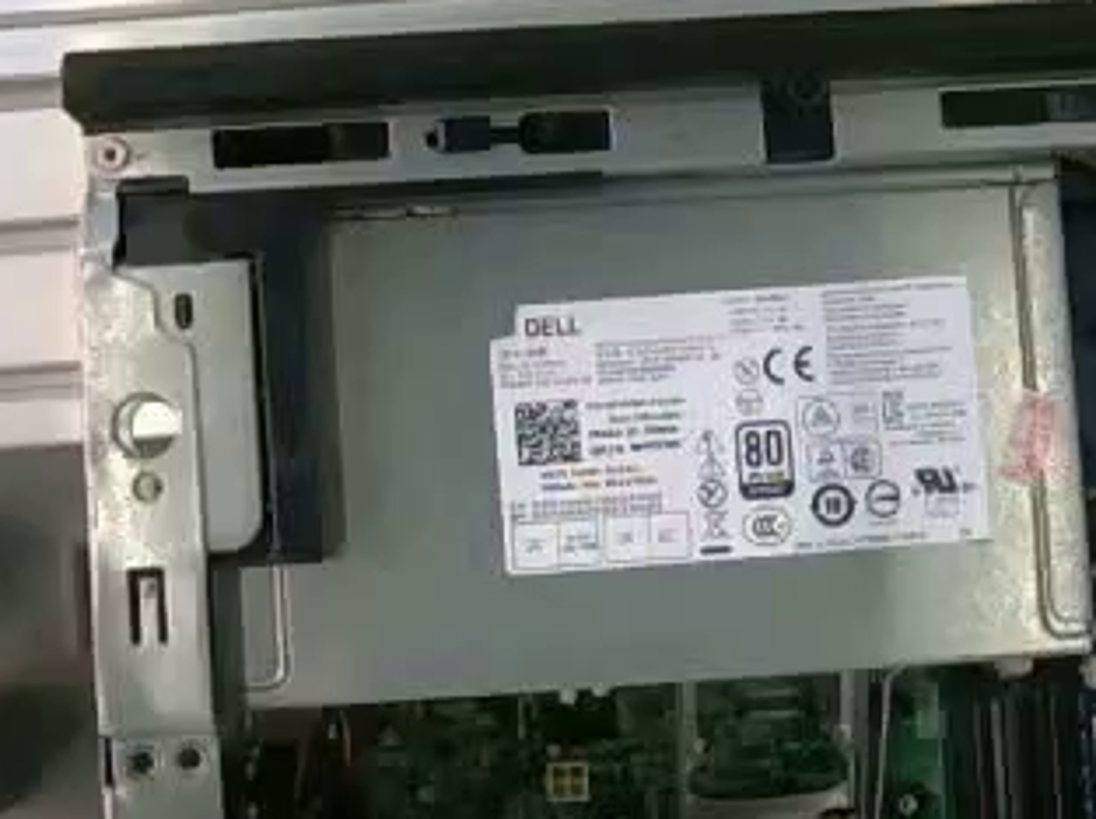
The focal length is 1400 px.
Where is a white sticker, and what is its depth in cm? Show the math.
Location: (765, 421)
Edge pixels: (500, 442), (978, 407)
Apparent size = √((978 - 500)² + (442 - 407)²) = 479 px
True size ≈ 7.7 cm
Distance from the camera = focal length · true size / apparent size = 1400 · 7.7 / 479 = 22.5 cm
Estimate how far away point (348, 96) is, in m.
0.210
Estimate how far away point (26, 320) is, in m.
0.379
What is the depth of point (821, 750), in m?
0.359
